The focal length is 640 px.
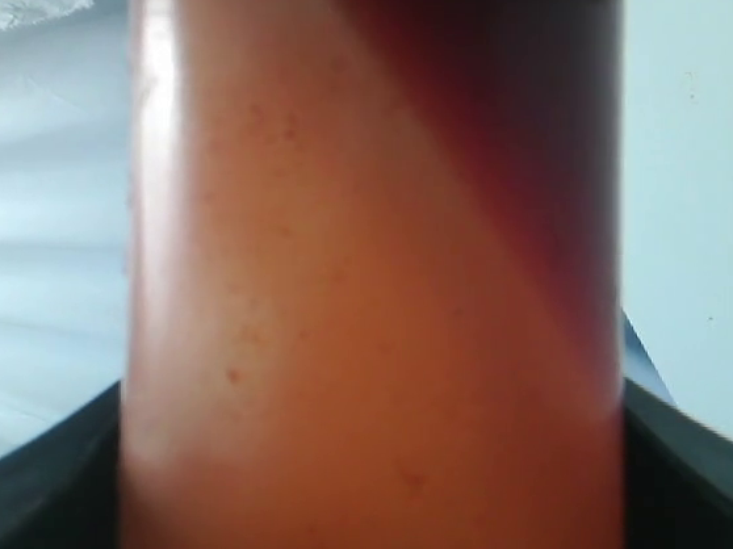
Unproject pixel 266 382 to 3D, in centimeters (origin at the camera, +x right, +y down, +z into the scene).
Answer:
(-1.2, 1.3, 7.6)

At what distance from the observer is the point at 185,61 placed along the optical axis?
0.076m

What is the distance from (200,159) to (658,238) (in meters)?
0.466

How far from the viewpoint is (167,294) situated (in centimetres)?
8.1

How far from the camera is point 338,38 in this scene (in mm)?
73

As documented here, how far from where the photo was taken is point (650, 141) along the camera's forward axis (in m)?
0.417

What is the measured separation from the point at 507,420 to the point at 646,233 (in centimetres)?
45.6

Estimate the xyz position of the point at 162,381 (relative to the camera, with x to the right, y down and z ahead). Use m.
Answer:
(-0.026, 0.013, 0.082)

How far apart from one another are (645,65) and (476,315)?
0.360 m

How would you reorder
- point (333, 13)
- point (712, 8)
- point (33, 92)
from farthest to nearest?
point (33, 92) > point (712, 8) > point (333, 13)

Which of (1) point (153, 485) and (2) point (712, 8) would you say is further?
(2) point (712, 8)

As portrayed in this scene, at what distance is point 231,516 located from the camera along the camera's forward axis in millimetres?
79

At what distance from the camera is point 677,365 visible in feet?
1.902

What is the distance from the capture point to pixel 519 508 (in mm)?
82

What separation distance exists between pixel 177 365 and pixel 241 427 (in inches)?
0.45

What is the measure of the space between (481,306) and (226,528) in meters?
0.040

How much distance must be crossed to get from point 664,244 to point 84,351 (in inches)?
33.08

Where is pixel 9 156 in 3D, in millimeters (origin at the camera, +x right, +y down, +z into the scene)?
(-529, -175, 954)

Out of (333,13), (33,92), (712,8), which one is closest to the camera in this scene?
(333,13)

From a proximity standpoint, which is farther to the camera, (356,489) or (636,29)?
(636,29)

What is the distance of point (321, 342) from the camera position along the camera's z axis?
7.5 centimetres

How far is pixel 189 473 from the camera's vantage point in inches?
3.17
